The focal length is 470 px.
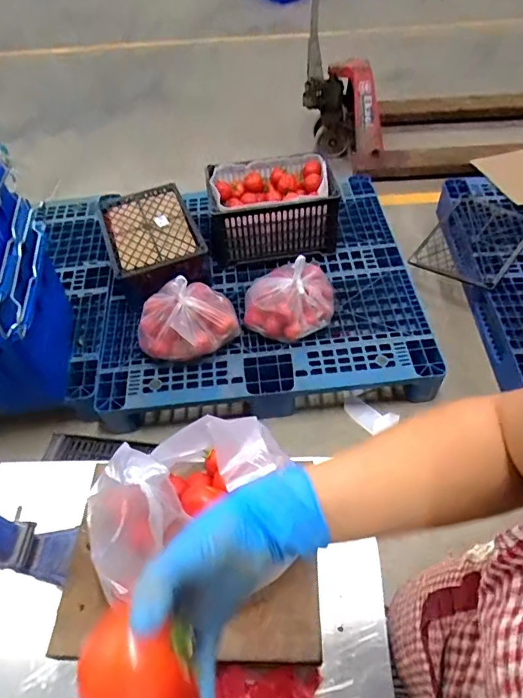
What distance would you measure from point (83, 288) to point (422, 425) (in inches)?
66.53

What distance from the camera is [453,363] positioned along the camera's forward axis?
1762 millimetres

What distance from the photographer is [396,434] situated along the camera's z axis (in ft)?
1.110

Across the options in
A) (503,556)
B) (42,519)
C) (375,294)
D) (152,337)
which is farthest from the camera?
(375,294)

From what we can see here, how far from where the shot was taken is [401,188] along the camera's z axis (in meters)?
2.243

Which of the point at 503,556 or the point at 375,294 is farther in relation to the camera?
the point at 375,294

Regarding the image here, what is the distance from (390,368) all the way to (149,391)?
2.511 ft

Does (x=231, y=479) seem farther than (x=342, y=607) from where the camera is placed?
No

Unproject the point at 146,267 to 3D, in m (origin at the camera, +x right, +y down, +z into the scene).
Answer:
(-0.394, -0.278, 1.603)

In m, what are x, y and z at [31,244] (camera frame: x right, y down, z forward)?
(-0.645, -0.294, 1.315)

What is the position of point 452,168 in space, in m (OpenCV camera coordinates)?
(0.863, -0.815, 2.119)

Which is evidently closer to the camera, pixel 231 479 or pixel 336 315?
pixel 231 479

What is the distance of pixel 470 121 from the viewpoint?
7.856 ft

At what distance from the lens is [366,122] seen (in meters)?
2.133

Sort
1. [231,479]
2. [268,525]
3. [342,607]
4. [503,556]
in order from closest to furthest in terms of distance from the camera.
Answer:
[503,556], [268,525], [231,479], [342,607]

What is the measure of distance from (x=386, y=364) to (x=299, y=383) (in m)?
0.284

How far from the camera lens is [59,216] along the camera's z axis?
2.075 meters

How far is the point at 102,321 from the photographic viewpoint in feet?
5.532

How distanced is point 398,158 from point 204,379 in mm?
1449

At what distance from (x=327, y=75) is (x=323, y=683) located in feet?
7.557

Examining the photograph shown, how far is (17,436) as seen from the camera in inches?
62.16

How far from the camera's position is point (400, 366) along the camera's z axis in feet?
4.858

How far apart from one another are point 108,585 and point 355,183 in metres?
1.824
